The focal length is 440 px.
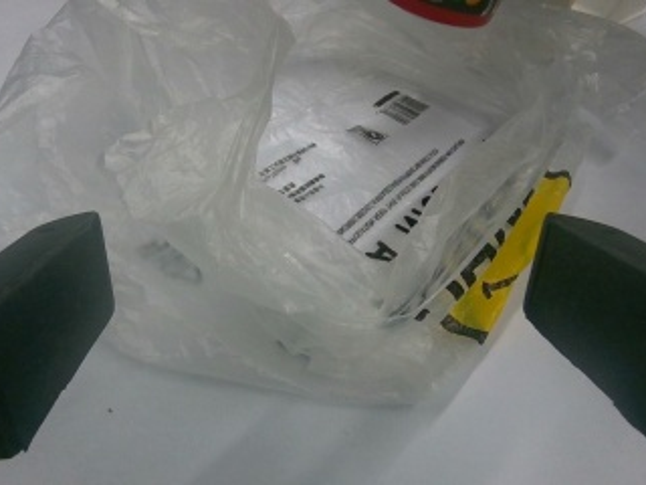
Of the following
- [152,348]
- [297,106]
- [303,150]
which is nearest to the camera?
[152,348]

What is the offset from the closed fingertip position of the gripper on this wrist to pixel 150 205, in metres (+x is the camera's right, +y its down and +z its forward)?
(-0.041, -0.005, 0.003)

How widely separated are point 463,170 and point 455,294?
45 millimetres

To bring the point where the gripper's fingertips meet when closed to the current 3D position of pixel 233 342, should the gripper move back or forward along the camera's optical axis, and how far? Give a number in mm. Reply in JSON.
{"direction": "forward", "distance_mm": 43}

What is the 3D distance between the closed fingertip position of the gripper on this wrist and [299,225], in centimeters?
4.3

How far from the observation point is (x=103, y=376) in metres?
0.139

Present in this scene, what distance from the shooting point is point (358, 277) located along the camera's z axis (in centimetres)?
14.1

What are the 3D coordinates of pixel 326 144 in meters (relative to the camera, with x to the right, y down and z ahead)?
(0.001, -0.056, 0.251)

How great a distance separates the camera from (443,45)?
315 mm

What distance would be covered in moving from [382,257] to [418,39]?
7.81 inches

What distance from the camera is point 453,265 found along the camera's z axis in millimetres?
147

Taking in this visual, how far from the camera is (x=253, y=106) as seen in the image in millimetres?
139

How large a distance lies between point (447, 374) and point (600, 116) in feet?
0.650

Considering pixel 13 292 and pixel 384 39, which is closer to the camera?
pixel 13 292

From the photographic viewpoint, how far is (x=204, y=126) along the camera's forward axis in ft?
0.419

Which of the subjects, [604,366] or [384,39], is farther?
[384,39]

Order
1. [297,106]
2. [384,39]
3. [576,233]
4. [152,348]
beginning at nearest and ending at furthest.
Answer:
[576,233]
[152,348]
[297,106]
[384,39]

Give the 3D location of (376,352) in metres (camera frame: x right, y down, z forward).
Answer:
(0.018, 0.037, 0.149)

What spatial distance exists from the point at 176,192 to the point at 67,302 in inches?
2.00

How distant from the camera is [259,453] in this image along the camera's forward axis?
13.3cm

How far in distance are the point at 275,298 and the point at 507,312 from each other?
11.8 centimetres

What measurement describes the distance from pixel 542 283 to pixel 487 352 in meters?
0.098

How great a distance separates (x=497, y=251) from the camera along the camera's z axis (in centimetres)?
16.9

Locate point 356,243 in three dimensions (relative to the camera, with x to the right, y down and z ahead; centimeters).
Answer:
(1.5, 0.0, 20.1)

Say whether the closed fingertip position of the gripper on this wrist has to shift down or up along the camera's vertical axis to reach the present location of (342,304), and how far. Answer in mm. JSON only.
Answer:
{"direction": "down", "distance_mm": 23}

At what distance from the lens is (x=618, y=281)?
0.071 m
